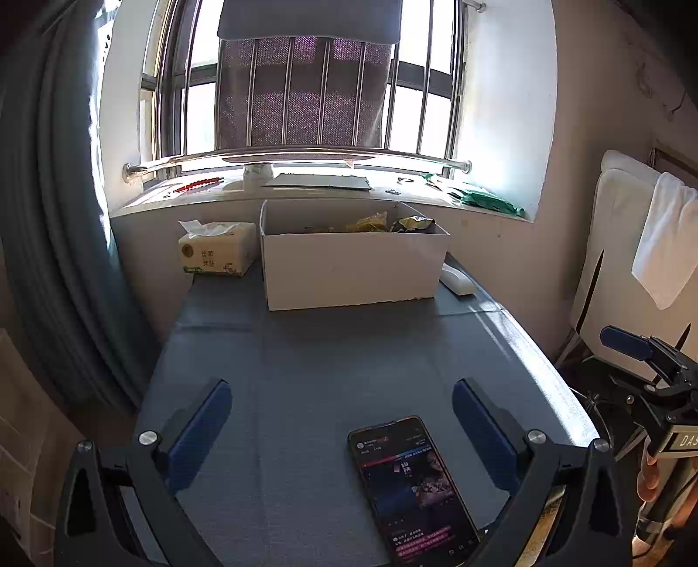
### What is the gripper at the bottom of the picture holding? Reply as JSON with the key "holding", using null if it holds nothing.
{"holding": null}

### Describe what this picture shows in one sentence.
A gripper is over a table by a barred window, with a phone, a white box and a pack of tissues on the table.

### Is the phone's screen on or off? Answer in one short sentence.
The phone's screen is on.

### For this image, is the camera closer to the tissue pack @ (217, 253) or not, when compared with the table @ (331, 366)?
No

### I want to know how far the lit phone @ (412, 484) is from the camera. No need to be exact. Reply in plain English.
I'd say 0.19 m.

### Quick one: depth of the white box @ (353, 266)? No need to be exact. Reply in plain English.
Maybe 0.38 m.

